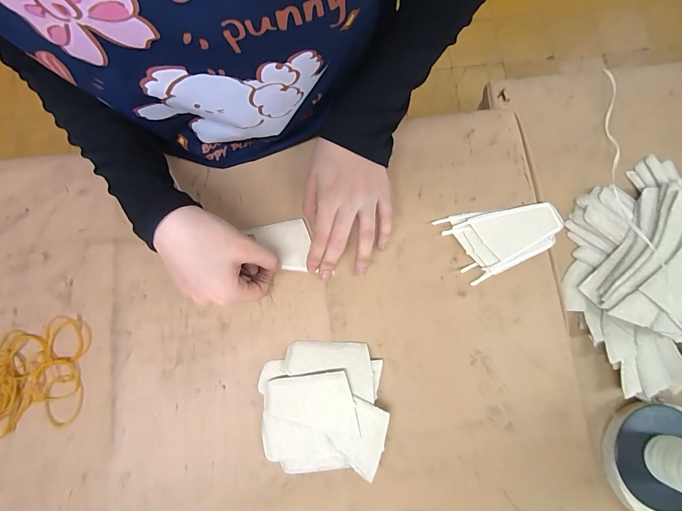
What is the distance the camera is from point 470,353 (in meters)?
0.343

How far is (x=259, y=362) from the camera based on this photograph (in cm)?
33.7

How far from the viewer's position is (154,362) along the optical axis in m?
0.333

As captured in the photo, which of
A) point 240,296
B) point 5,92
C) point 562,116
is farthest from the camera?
point 5,92

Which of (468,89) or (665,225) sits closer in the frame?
(665,225)

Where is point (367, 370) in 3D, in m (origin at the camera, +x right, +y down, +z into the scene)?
(0.026, 0.112, 0.327)

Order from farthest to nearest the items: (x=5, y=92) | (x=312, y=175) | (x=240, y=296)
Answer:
(x=5, y=92) → (x=312, y=175) → (x=240, y=296)

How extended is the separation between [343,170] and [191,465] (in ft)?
1.035

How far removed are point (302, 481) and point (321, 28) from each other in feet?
1.224

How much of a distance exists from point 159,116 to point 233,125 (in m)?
0.060

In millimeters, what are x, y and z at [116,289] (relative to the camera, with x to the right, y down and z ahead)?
(-229, 35, 345)

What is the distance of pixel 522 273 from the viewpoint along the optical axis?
1.178ft

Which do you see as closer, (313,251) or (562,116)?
(313,251)

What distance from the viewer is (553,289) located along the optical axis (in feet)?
1.169

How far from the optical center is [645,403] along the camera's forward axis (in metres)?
0.346

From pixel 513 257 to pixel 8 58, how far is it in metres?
0.517

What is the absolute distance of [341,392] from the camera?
0.314m

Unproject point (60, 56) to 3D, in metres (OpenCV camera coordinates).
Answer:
(-0.185, -0.131, 0.223)

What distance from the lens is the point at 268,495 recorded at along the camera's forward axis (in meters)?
0.313

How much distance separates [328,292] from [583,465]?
29.5 centimetres

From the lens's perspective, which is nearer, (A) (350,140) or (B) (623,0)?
(A) (350,140)

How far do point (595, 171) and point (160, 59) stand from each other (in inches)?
18.15

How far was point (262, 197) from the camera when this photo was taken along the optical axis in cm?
37.0
